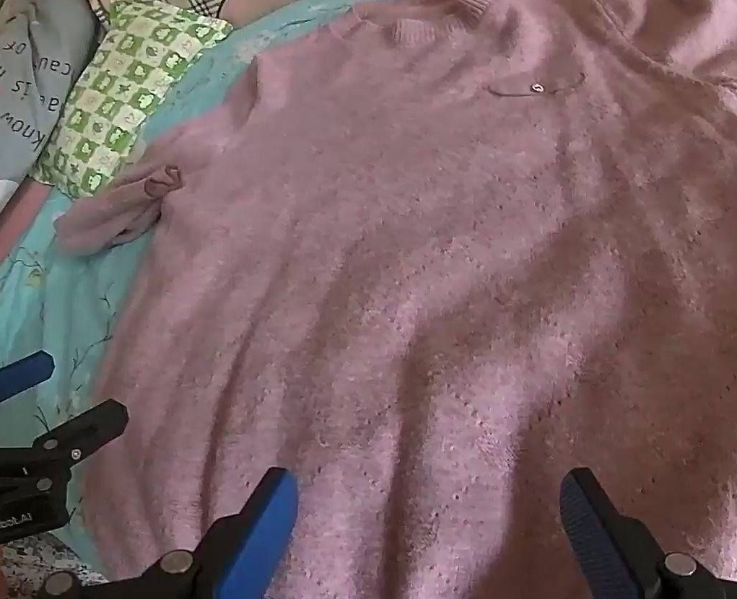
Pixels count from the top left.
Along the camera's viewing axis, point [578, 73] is 252mm out.
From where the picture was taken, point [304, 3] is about 506mm away.
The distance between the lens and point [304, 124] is 348mm.
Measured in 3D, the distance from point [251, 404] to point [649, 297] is 191mm.
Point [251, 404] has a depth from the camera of 212mm.
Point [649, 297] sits 160mm from the camera.
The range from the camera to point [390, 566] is 144mm.
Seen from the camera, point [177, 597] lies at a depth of 60mm.
